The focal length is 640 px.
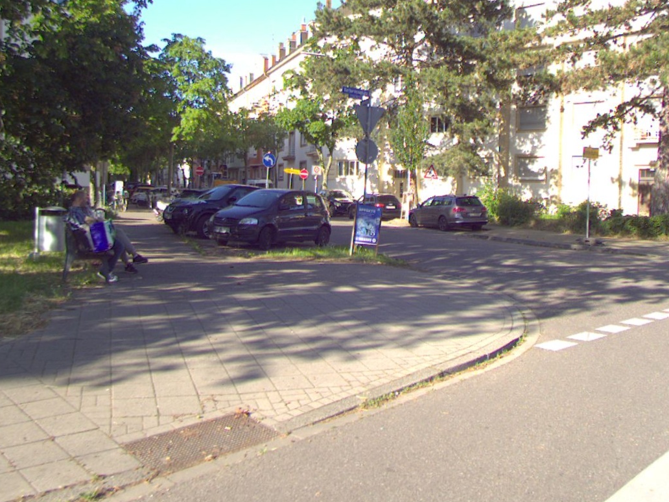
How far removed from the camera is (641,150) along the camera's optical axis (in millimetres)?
36794

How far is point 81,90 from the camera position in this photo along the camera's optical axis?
1183 cm

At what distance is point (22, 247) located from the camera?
12.3m

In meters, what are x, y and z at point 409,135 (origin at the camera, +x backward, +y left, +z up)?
(-31.34, -3.66, 5.47)

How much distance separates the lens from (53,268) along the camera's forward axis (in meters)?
9.56

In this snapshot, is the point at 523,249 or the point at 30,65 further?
the point at 523,249

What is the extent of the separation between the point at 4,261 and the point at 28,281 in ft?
8.56

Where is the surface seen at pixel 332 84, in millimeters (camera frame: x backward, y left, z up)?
(-36769, 87, 9282)

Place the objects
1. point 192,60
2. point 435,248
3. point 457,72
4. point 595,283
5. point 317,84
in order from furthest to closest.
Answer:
1. point 192,60
2. point 457,72
3. point 317,84
4. point 435,248
5. point 595,283

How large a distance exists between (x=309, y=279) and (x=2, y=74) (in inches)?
242

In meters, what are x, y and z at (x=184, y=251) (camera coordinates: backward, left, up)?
(-13.90, 3.26, 0.00)

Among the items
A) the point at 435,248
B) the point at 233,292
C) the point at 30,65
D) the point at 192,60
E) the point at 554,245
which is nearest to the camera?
the point at 233,292

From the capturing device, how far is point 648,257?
666 inches

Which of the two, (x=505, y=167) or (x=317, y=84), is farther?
(x=505, y=167)

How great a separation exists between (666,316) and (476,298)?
2.51 m

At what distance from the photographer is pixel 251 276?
1020 cm

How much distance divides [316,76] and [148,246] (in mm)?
28303

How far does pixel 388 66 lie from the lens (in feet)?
111

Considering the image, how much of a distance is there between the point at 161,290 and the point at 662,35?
64.6 ft

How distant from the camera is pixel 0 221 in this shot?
19686mm

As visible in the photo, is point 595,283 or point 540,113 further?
point 540,113

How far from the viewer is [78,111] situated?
1136cm

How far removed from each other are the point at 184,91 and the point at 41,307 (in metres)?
37.7
